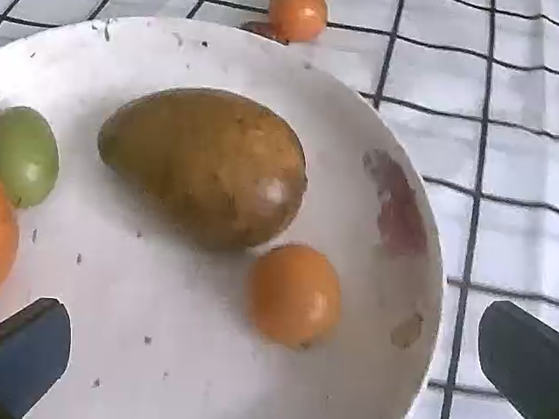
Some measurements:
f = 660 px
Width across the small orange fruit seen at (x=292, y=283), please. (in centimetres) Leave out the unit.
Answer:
2.7
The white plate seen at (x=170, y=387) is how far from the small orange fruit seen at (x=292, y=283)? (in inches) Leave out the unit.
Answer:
1.9
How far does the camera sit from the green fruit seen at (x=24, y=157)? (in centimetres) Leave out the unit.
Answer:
21.4
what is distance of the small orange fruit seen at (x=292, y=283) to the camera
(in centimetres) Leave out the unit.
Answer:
18.8
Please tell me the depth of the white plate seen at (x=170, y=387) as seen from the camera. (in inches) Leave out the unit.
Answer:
7.4
